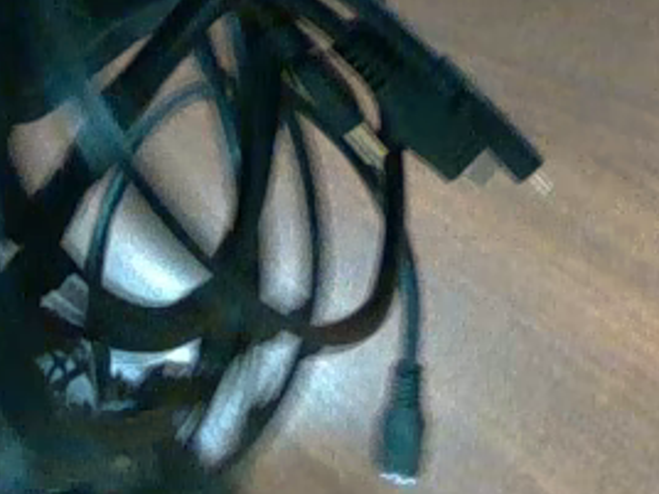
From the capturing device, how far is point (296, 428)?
0.53 meters

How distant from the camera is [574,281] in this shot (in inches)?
17.91

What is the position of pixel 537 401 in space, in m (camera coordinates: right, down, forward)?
(0.117, 0.087, 0.447)

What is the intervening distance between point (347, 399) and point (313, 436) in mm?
34

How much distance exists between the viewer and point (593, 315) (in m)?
0.44

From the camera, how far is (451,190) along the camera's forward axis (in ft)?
1.70

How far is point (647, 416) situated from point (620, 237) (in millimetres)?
100

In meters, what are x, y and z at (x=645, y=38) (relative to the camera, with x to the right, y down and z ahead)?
(0.192, -0.127, 0.474)

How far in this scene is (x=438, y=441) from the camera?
47.2 cm

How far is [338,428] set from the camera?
0.51 metres

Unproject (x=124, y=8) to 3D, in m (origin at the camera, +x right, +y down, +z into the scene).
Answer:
(-0.033, -0.039, 0.130)

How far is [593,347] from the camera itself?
1.438 ft

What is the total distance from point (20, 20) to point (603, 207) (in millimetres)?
394

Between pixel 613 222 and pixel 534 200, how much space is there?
50 millimetres

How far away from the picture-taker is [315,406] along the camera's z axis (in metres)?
0.53

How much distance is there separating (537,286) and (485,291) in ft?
0.11

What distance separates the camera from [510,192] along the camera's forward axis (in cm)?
49.3
